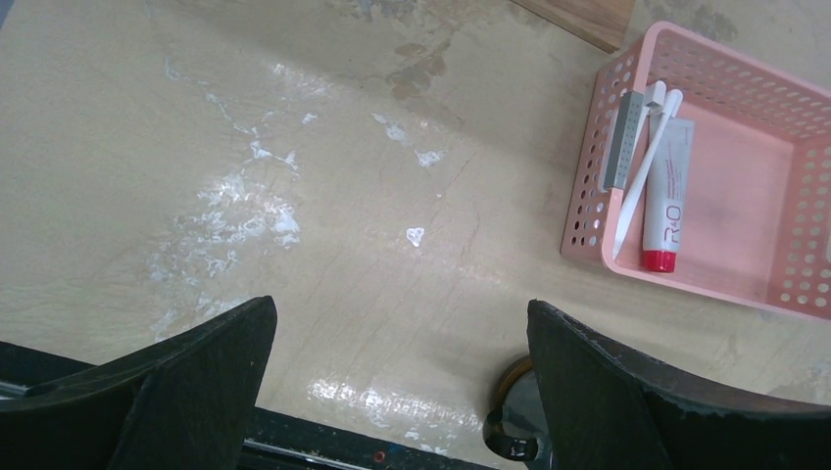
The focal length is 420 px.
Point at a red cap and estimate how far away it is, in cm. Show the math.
Pixel: (659, 259)
Opposite edges: (643, 261), (675, 261)
Apparent size = 675 - 643 = 32 px
Actual size ~ 2.9 cm
Depth = focal length * actual size / apparent size = 420 * 2.9 / 32 = 38.1 cm
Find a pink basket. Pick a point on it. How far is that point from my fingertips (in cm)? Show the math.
Where the fingertips would meet: at (400, 307), depth ~ 14.8 cm
Pink basket: at (754, 257), depth ~ 46.9 cm
Ahead = object depth - fingertip depth = 46.9 - 14.8 = 32.1 cm
Right of the fingertips ~ 38.1 cm
Down from the fingertips ~ -0.2 cm
Total distance = sqrt(ahead**2 + right**2 + down**2) = sqrt(32.1**2 + 38.1**2 + (-0.2)**2) = 49.8 cm
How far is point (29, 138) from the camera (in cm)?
30.5
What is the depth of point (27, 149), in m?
0.305
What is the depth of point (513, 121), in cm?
39.9
